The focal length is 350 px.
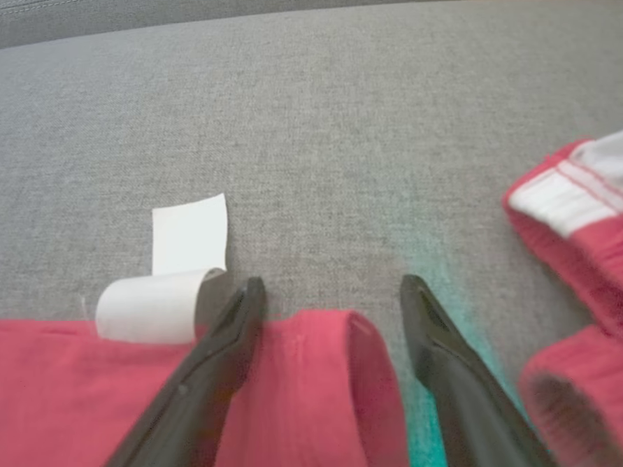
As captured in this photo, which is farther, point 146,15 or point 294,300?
point 146,15

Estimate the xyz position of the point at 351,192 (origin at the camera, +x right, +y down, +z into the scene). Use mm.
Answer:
(14, -14, 119)

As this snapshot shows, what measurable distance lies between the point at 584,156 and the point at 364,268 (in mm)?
63

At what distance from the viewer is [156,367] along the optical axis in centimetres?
9.0

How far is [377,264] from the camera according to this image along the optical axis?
104 mm

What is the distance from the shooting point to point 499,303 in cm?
9.4

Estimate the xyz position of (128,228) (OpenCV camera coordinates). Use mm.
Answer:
(-63, -2, 121)

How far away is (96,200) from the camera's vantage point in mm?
130

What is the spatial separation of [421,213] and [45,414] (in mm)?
121

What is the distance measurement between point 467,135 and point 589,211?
0.062m

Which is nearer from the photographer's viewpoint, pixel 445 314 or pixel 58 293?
pixel 445 314

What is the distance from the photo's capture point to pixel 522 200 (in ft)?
0.294

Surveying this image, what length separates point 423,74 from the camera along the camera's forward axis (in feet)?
0.509

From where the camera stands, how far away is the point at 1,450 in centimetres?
8.2

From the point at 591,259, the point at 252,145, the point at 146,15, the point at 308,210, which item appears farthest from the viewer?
the point at 146,15

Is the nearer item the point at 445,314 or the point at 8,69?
the point at 445,314

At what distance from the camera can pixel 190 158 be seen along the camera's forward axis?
136mm

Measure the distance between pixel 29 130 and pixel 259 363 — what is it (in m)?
0.158

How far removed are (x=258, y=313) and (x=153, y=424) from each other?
3.8 centimetres

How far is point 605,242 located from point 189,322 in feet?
0.325

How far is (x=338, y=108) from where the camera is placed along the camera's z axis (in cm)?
14.5

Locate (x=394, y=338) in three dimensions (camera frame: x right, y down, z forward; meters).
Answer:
(0.023, 0.029, 0.092)

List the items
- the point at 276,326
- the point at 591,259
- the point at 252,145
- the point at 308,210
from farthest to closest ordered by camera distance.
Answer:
the point at 252,145
the point at 308,210
the point at 276,326
the point at 591,259
